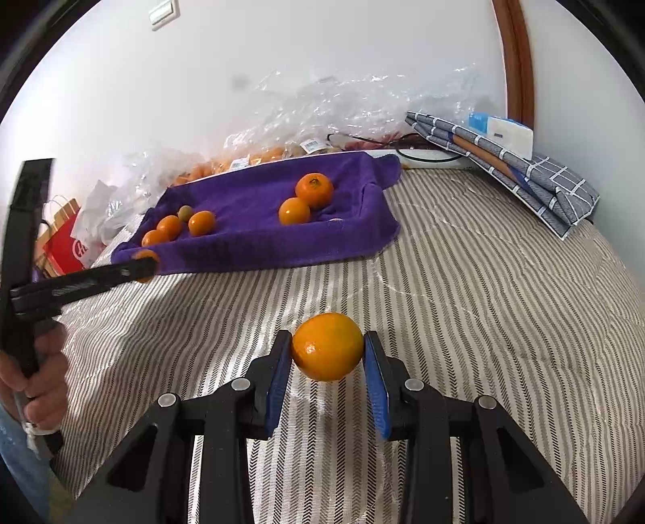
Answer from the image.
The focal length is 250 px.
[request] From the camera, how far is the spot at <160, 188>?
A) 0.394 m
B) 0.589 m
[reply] A
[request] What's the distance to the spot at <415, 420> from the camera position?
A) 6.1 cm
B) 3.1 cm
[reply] A
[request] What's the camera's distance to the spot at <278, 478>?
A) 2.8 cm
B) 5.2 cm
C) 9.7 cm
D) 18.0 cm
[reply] C
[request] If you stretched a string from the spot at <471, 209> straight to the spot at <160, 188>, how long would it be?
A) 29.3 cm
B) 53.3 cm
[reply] B
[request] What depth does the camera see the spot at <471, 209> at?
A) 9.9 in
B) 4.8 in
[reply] A
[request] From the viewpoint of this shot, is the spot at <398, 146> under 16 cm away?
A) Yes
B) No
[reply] B
